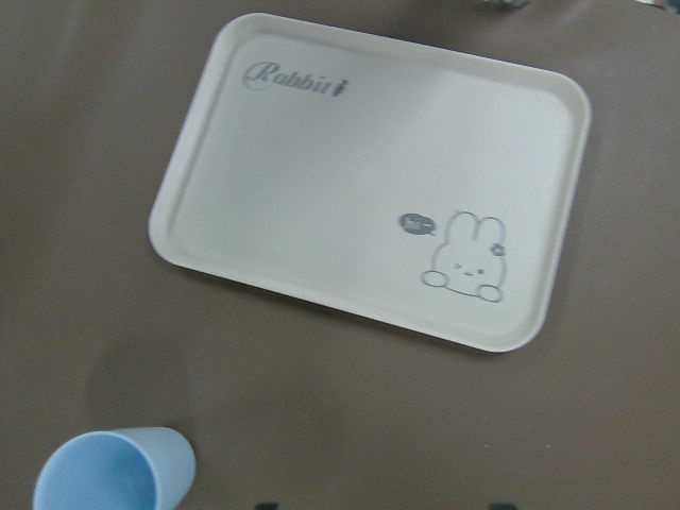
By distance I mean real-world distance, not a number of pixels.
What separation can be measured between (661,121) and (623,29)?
8.4 cm

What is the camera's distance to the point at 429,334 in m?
0.35

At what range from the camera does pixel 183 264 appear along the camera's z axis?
1.256ft

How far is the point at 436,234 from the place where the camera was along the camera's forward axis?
0.38m

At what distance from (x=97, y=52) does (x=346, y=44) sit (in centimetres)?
22.3

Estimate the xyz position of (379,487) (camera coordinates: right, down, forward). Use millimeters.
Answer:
(27, 165, 346)

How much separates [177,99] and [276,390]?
0.26m

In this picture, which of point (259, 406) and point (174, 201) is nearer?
point (259, 406)

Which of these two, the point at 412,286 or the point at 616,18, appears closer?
the point at 412,286

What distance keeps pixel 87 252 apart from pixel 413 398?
28.3 centimetres

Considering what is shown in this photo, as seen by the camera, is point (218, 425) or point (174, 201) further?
point (174, 201)

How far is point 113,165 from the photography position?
41.3 centimetres

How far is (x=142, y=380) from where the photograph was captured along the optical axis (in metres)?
0.38

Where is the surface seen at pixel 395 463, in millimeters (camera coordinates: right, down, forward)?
(39, 149, 348)

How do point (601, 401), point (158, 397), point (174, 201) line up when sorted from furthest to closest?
1. point (174, 201)
2. point (158, 397)
3. point (601, 401)

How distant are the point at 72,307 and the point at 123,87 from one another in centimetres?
19.2

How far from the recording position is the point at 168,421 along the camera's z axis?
0.37 m

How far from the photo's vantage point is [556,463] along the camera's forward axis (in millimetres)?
339

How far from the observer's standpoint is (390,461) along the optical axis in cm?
34.9

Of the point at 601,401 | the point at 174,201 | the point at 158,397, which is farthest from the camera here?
the point at 174,201

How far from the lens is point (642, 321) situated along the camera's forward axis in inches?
13.86

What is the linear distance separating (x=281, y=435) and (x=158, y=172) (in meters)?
0.23

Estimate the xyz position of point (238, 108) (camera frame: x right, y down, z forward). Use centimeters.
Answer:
(-8.6, -12.1, 41.2)
